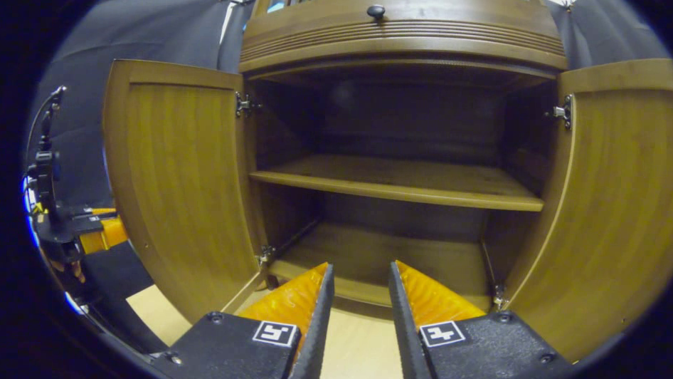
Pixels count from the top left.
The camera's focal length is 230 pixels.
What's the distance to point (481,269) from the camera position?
47.0 centimeters.
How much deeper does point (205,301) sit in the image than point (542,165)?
9.6 centimeters.
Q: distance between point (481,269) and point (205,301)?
63.9 centimeters.
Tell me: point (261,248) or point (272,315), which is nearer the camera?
Point (272,315).
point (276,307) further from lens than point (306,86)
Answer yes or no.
No.
